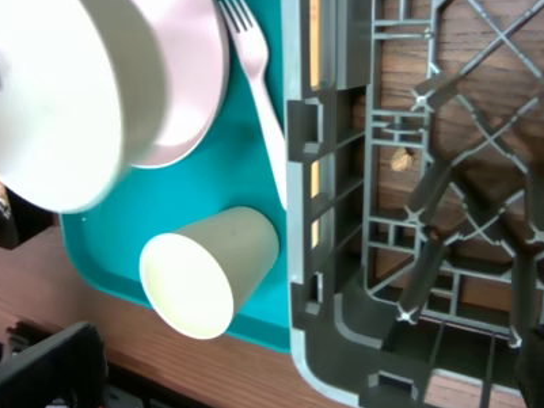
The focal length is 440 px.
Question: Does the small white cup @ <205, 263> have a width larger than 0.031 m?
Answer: Yes

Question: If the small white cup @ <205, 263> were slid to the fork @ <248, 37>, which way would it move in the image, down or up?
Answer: Up

